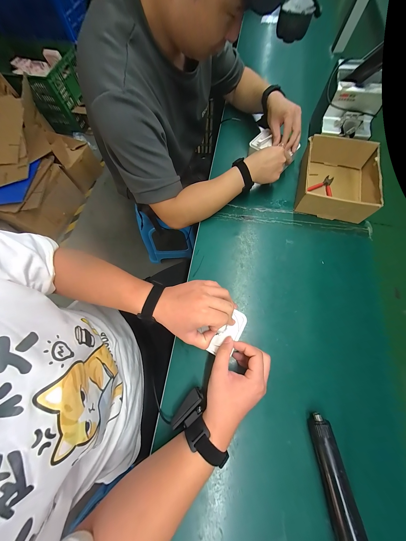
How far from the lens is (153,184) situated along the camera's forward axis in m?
0.406

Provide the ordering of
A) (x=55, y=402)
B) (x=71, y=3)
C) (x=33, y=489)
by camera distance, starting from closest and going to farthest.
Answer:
1. (x=33, y=489)
2. (x=55, y=402)
3. (x=71, y=3)

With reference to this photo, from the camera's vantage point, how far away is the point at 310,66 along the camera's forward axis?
0.964 metres

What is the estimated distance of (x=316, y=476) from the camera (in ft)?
0.992

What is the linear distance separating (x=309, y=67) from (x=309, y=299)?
1346 millimetres

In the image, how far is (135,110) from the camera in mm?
338

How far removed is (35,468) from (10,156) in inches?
62.15

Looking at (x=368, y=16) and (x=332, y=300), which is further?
(x=368, y=16)

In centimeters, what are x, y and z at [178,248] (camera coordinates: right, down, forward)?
(-15.0, -13.3, 107.6)

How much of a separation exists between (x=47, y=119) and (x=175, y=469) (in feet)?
8.142

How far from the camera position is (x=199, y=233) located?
47.9 centimetres

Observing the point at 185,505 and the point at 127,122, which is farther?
the point at 127,122

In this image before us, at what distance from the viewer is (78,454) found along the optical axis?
205 millimetres

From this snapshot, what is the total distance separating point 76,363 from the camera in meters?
0.246

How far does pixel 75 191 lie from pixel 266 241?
1.437 m

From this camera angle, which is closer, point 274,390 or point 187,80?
point 274,390

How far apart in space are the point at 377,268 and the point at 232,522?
1.904ft

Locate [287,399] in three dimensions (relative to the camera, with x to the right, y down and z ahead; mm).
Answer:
(168, 255, 349)

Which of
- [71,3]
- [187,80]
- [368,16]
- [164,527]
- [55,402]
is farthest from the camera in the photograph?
[71,3]

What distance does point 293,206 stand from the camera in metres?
0.491

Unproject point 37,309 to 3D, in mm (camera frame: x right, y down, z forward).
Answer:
(-233, 54, 248)

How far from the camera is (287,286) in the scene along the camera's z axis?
1.399 ft

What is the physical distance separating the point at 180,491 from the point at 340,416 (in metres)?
0.301
